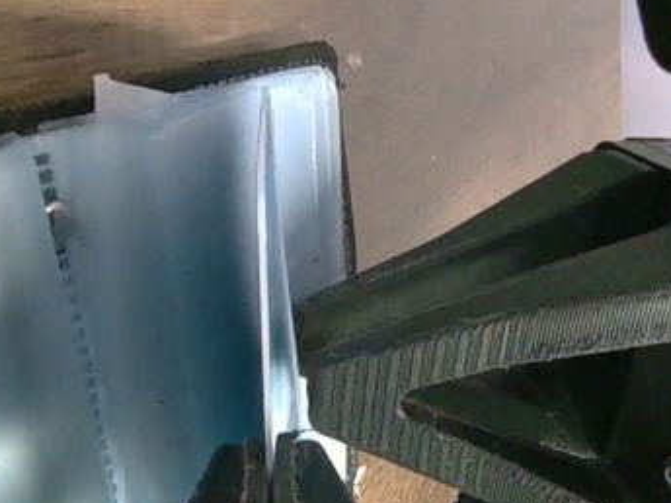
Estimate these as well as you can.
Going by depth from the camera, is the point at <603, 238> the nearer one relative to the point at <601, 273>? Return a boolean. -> false
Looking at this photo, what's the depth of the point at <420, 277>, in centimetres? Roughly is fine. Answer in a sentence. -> The distance between the lens and the point at <420, 277> is 15 cm.
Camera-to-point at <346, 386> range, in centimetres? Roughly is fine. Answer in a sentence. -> The image puts the point at <346, 386> at a depth of 13 cm.
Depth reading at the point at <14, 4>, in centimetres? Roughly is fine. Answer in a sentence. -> Looking through the camera, the point at <14, 4> is about 9 cm away.
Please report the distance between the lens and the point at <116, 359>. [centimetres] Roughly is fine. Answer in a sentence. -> In camera coordinates, the point at <116, 359> has a depth of 11 cm.
